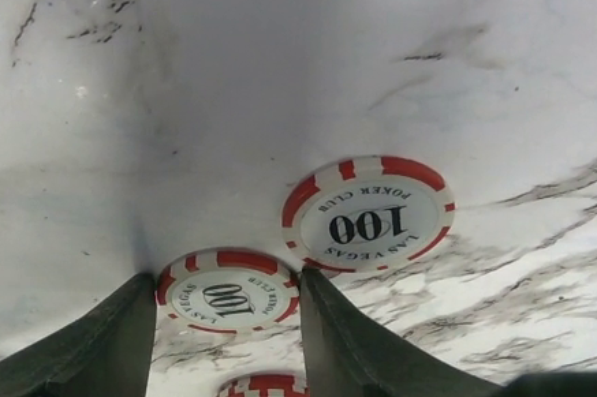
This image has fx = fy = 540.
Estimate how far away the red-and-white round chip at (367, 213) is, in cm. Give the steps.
Real size: about 3.9 cm
Opposite edges: (281, 221), (454, 206)
Size in the image = sqrt((454 - 281)^2 + (221 - 206)^2) = 174 px
Depth = focal length * real size / size in the image = 540 * 3.9 / 174 = 12.1 cm
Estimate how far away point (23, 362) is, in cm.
8.5
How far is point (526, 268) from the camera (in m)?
0.146
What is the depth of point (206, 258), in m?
0.138
